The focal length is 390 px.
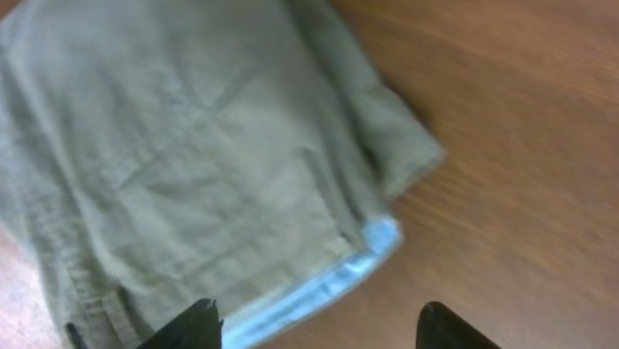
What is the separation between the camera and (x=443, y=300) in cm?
23.0

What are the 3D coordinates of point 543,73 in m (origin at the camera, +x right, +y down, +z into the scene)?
(0.133, -0.058, 0.217)

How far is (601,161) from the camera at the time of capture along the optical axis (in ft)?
0.680

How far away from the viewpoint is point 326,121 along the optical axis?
23.1 centimetres

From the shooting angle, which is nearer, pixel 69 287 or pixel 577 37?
pixel 577 37

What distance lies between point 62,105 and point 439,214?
28.9 cm

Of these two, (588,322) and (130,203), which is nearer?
(588,322)

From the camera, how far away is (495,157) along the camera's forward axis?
22.4 cm

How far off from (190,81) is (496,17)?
0.193 m

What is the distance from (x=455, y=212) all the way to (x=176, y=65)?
0.662ft

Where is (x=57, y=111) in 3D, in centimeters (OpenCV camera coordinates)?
(-19.6, -4.9, 30.5)

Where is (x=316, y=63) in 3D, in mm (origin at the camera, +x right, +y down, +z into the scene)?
(4, -69, 243)

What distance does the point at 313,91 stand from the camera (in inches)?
9.22

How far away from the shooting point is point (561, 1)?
21.5 cm

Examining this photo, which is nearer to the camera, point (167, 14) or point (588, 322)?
point (588, 322)

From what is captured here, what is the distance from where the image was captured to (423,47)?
23.7 centimetres

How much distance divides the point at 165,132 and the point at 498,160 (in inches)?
8.41

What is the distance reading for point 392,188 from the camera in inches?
9.32

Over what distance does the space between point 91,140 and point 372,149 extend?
209 millimetres

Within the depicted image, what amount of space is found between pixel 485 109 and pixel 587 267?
0.340 feet

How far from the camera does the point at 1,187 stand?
0.332 meters
